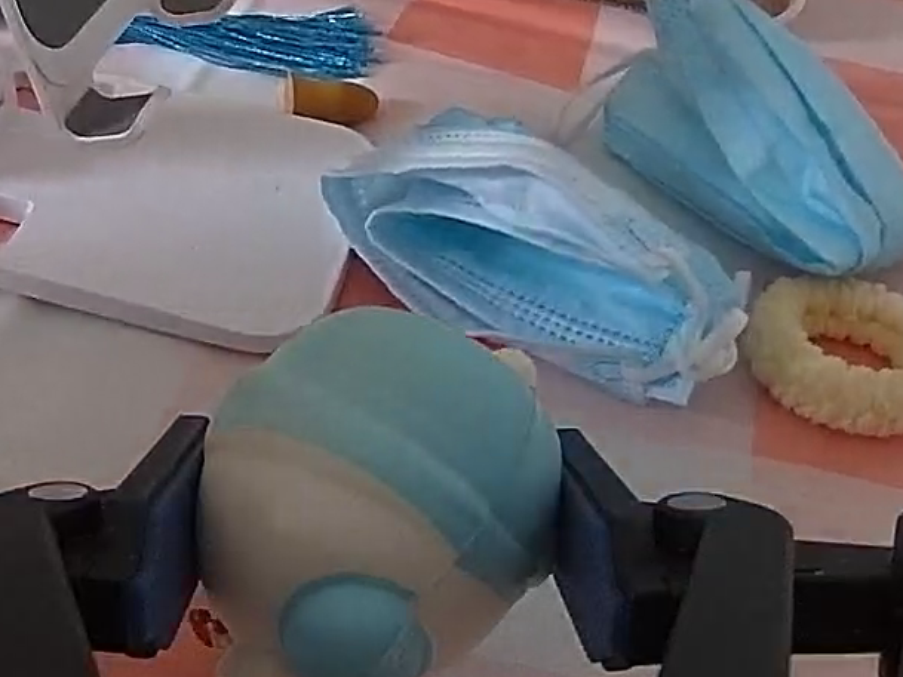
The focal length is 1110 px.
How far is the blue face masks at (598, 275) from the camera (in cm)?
22.3
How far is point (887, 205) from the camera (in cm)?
23.1
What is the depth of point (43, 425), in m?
0.20
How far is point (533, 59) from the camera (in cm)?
31.3
